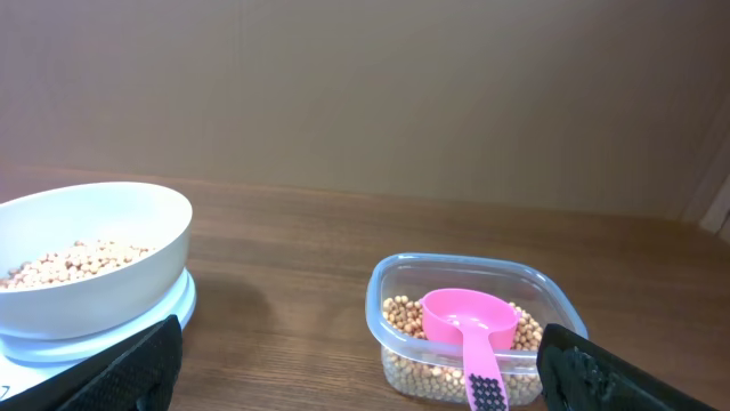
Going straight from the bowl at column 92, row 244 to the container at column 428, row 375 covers 32 cm.
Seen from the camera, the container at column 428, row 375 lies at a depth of 26 cm.
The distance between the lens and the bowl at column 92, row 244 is 34 cm.
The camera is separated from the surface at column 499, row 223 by 57 cm.
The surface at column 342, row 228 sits 52 cm from the camera.
